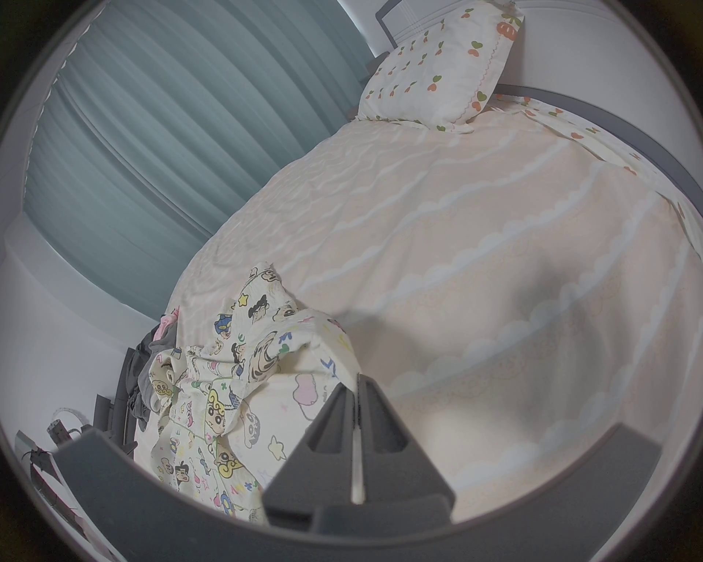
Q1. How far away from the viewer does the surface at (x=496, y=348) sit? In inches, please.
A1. 4.2 inches

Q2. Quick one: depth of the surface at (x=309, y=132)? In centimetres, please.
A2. 102.1 centimetres

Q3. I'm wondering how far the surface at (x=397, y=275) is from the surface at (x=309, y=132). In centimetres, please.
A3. 131.2 centimetres

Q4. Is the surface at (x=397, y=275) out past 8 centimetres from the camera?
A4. Yes

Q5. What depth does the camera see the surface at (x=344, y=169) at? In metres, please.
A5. 0.409 metres

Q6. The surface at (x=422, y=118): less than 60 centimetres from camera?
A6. Yes

